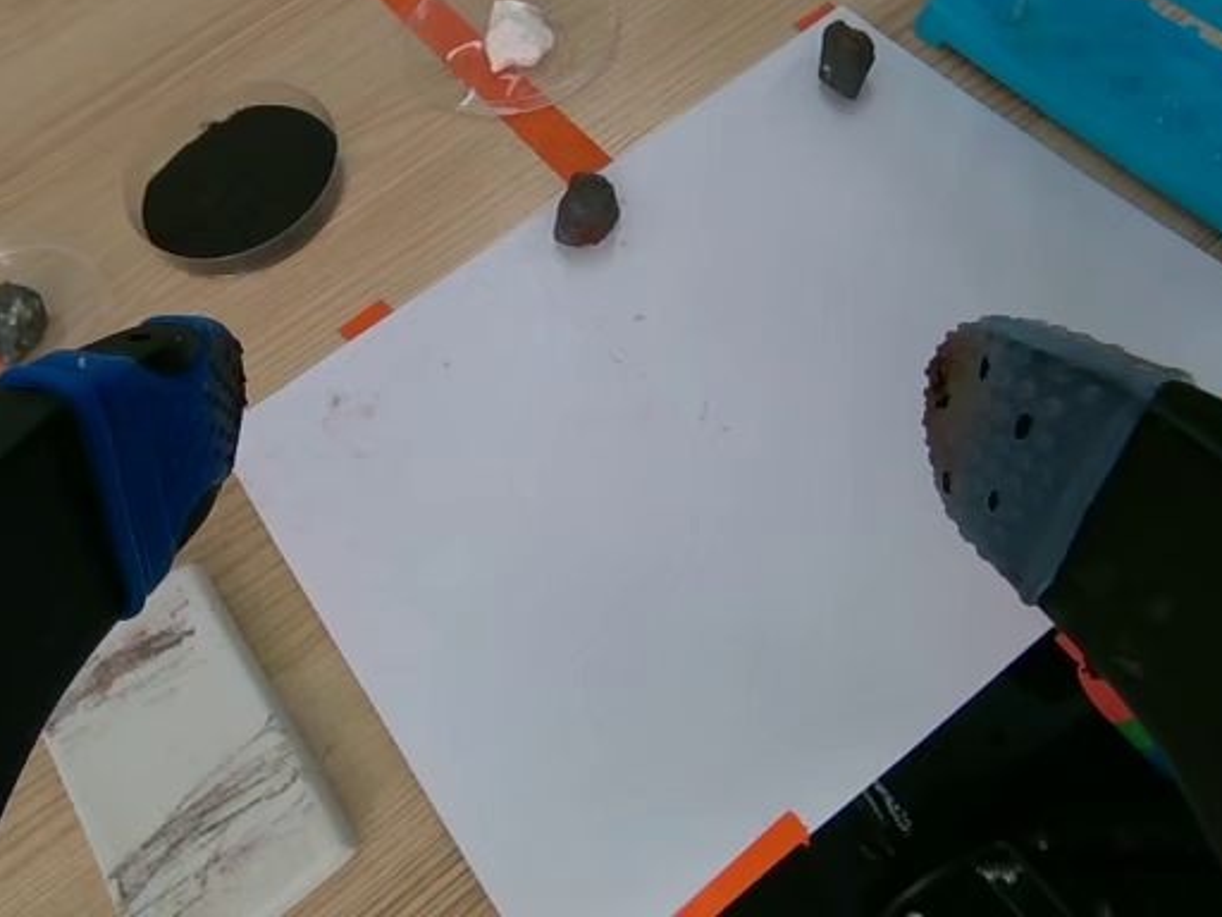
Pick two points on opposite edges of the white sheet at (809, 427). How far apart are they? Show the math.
Actual span ≈ 29.7 cm
Edges: (384, 720), (1131, 206)
Span in the image = √((1131 − 384)² + (720 − 206)²) = 907 px
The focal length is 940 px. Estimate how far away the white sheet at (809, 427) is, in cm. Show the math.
Depth = focal length × actual span / span in the image = 940 × 29.7 / 907 = 30.8 cm
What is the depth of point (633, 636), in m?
0.274
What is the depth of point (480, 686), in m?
0.274
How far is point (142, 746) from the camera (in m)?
0.266
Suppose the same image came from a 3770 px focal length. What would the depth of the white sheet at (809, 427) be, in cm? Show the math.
Depth = focal length × actual span / span in the image = 3770 × 29.7 / 907 = 123.4 cm
